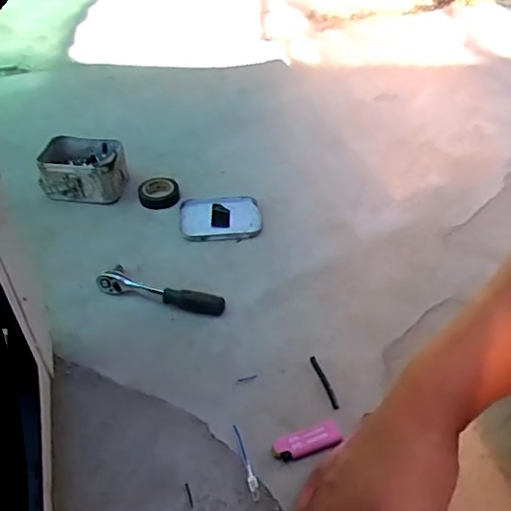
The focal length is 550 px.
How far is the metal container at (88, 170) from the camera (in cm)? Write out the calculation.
Edge pixels: (38, 170), (127, 170)
Actual span ≈ 12.4 cm
Apparent span = 127 − 38 = 89 px
Distance = focal length × actual span / apparent span = 550 × 12.4 / 89 = 76.6 cm
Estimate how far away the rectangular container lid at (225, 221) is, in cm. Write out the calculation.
Edge pixels: (179, 222), (262, 218)
Actual span ≈ 11.0 cm
Apparent span = √((262 − 179)² + (222 − 218)²) = 83 px
Distance = focal length × actual span / apparent span = 550 × 11.0 / 83 = 72.9 cm
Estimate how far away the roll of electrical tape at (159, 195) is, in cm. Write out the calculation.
Edge pixels: (137, 193), (180, 193)
Actual span ≈ 5.9 cm
Apparent span = 180 − 137 = 43 px
Distance = focal length × actual span / apparent span = 550 × 5.9 / 43 = 75.5 cm
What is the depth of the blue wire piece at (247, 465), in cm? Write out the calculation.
Edge pixels: (237, 426), (256, 501)
Actual span ≈ 7.0 cm
Apparent span = √((256 − 237)² + (501 − 426)²) = 77 px
Distance = focal length × actual span / apparent span = 550 × 7.0 / 77 = 50.0 cm
